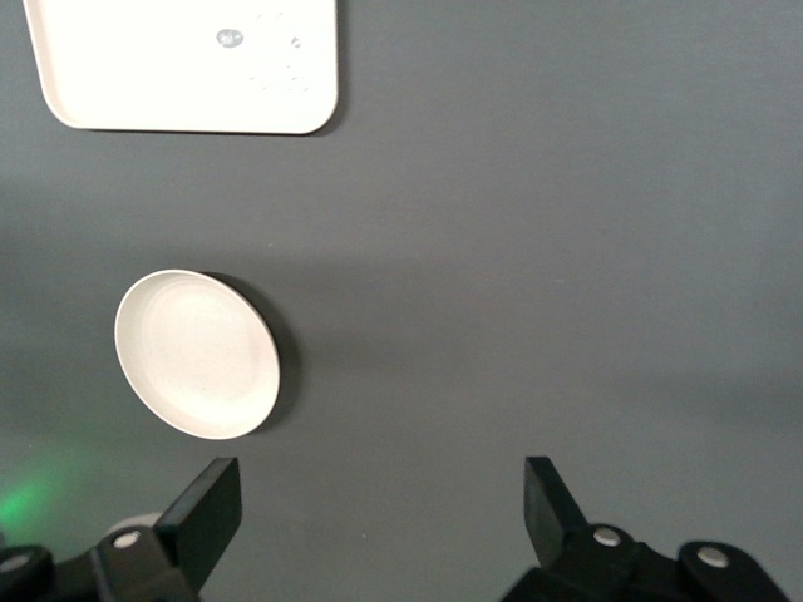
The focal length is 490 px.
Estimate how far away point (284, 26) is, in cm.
41.0
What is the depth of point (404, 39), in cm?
39.6
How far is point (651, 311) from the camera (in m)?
0.42
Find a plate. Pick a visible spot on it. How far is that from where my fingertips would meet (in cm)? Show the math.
Where the fingertips would meet: at (372, 479), depth ≈ 16.4 cm
Plate: at (196, 350), depth ≈ 54.0 cm
Ahead = object depth - fingertip depth = 54.0 - 16.4 = 37.6 cm
Right of the fingertips ≈ -22.2 cm
Down from the fingertips ≈ -0.7 cm
Distance = sqrt(ahead^2 + right^2 + down^2) = sqrt(37.6^2 + (-22.2)^2 + (-0.7)^2) = 43.7 cm
